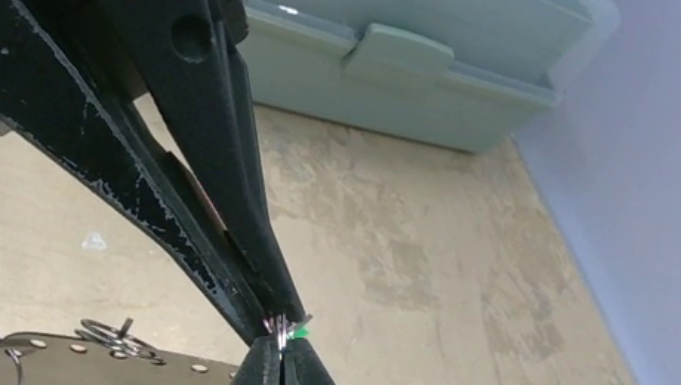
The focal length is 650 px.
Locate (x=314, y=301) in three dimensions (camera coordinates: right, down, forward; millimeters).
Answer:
(-22, 88, 519)

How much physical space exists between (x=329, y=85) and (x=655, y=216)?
378 millimetres

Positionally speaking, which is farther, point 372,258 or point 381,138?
point 381,138

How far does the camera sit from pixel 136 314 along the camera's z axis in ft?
1.421

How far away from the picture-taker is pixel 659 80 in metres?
0.715

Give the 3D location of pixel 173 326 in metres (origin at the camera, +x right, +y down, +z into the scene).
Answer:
(-0.118, 0.094, 0.442)

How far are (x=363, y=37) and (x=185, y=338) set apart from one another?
29.0 cm

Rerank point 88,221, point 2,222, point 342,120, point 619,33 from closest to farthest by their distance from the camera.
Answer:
point 2,222 < point 88,221 < point 342,120 < point 619,33

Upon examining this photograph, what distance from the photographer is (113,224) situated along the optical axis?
466 millimetres

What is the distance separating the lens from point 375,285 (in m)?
0.562

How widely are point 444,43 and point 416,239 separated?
18.4 centimetres

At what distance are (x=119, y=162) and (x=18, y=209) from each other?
35.8 centimetres

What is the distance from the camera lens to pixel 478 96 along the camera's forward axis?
653 mm

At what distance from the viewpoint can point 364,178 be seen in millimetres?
640

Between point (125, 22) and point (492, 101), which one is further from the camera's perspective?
point (492, 101)

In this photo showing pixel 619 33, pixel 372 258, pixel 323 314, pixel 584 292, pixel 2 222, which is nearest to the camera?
pixel 2 222

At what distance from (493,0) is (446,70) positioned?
0.232ft

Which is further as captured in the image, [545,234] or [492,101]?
[545,234]

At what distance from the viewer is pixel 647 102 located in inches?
28.45

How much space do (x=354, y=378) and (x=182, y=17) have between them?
41.8 centimetres

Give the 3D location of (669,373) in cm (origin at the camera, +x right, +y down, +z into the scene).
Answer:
(33.3, 18.5, 67.0)

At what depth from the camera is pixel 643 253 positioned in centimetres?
70.7

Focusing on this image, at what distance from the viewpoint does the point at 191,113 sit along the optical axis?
0.128 m
